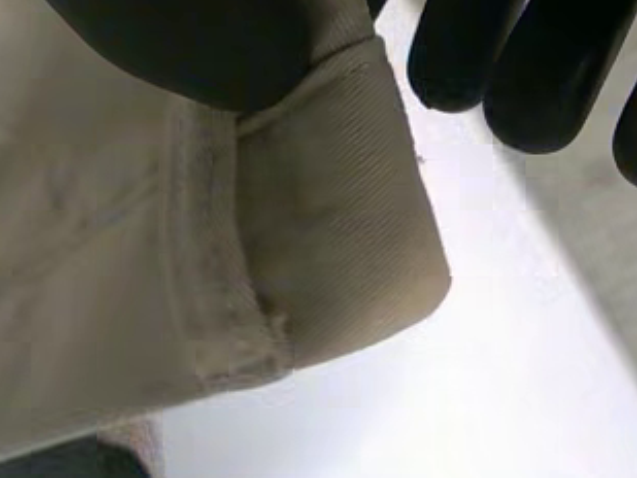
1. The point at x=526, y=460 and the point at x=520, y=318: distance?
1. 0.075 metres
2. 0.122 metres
2
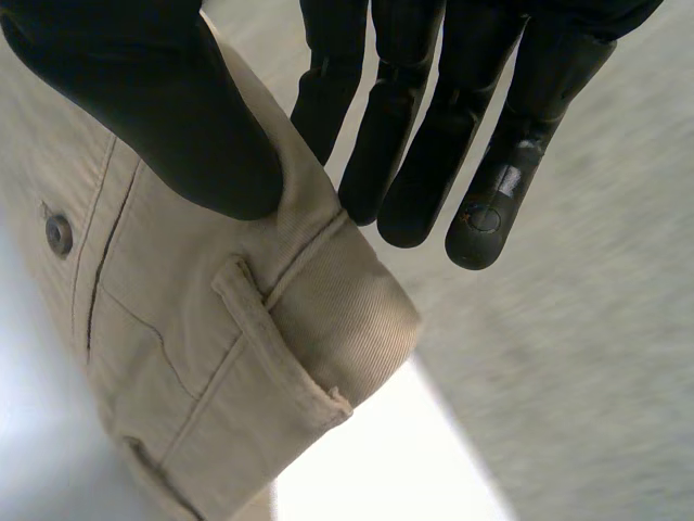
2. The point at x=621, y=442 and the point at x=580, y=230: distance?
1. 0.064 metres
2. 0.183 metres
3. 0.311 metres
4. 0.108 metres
3
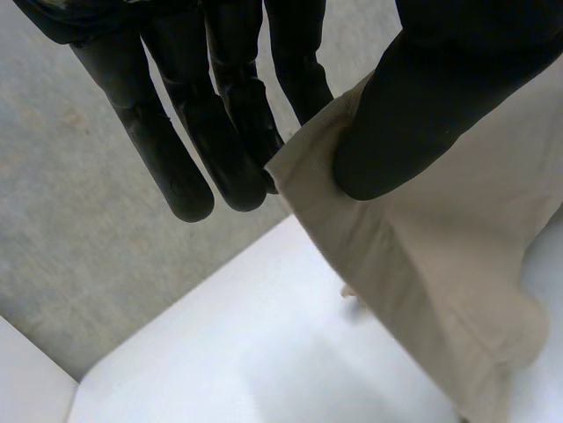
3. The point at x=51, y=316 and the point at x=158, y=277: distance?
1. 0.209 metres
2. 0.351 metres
1
